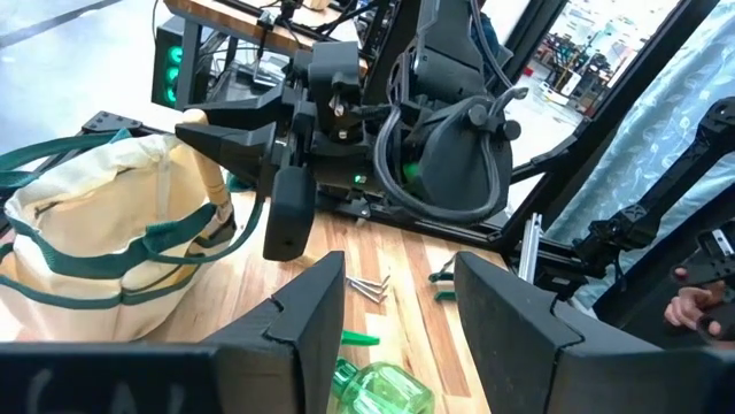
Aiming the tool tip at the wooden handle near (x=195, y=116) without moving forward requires 13.9 centimeters to the left and 2.7 centimeters up.
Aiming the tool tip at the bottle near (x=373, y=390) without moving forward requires 0.8 centimeters to the left and 20.8 centimeters down.
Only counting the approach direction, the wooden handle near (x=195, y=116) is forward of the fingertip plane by 18.2 centimeters.
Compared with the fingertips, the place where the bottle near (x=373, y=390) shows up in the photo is lower.
